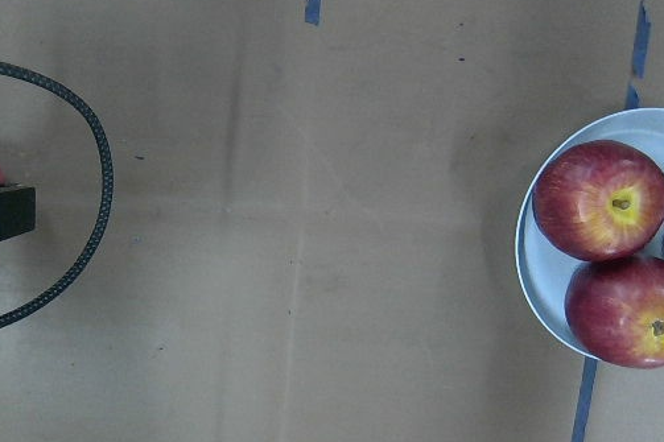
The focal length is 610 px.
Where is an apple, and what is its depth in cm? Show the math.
Pixel: (601, 197)
Opposite edges: (542, 171), (657, 229)
Span in pixels = √((657 − 542)² + (229 − 171)²) = 129 px
Actual span ≈ 7.9 cm
Distance = focal length × actual span / span in pixels = 610 × 7.9 / 129 = 37.4 cm
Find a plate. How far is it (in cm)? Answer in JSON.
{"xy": [663, 133], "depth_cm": 44.0}
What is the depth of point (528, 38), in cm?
43.6
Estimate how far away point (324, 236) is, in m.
0.453
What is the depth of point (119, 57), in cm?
43.2
